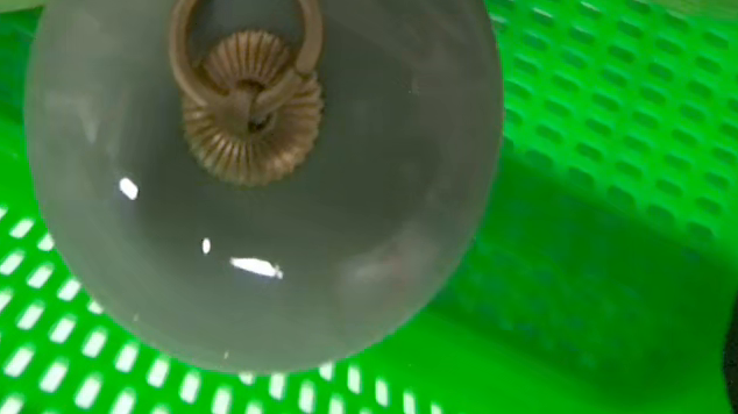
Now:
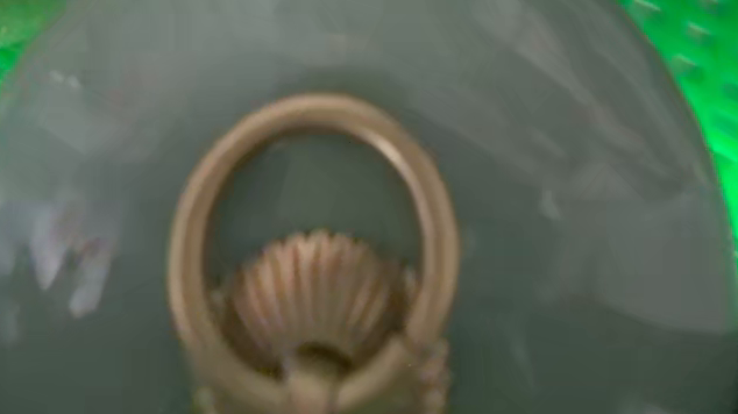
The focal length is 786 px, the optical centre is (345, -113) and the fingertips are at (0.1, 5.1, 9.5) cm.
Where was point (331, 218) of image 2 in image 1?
[256, 21]
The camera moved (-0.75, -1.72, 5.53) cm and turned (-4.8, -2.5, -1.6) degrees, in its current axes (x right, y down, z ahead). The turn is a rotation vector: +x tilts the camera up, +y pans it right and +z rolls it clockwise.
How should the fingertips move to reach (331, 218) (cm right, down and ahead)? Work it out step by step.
Match in image 1: (256, 21)
Lens distortion: small
Corrected for the turn = (256, 21) rotated by (4.8, 2.5, 1.6) degrees = (289, -48)
Parallax in y = -48 - 218 = -266 px
Pixels from centre = -48 - (-113) = 65 px
Depth = (focal length · move down - pixels from centre · move ahead) / parallax = (786 · (-1.72) - 65 · 5.53) / (-266) = (-1351.92 - 359.45) / (-266) = -1711.37 / (-266) = 6.4 cm
Right of the camera ≈ -0.1 cm
Down from the camera ≈ 2.5 cm
Offset = (right, down, depth) - fingertips = (-0.1, 2.5, 6.4) - (0.1, 5.1, 9.5) = (-0.2, -2.6, -3.1) cm
Between the fingers? no
